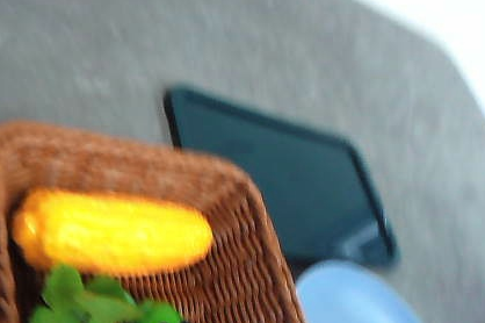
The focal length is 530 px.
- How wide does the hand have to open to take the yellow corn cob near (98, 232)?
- 4.4 cm.
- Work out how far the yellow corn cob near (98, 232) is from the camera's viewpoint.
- 27.6 cm.
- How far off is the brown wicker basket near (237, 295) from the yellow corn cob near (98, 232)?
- 12.0 cm.
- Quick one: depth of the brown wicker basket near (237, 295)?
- 35.1 cm.
